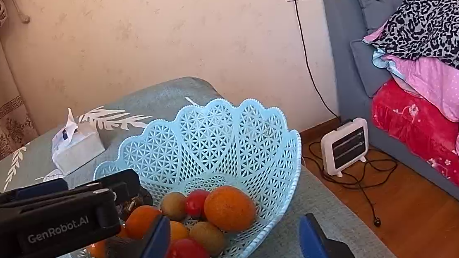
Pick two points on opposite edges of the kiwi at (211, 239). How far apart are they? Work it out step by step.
Physical size ≈ 2.8 cm
Edge pixels: (194, 225), (223, 249)
Size in the image = √((223 - 194)² + (249 - 225)²) = 38 px
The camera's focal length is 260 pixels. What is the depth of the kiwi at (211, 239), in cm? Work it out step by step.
Depth = focal length · physical size / size in the image = 260 · 2.8 / 38 = 19.2 cm
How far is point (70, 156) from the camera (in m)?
0.37
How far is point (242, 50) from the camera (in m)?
1.22
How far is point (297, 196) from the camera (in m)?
0.22
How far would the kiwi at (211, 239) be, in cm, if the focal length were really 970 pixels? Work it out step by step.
Depth = focal length · physical size / size in the image = 970 · 2.8 / 38 = 71.5 cm
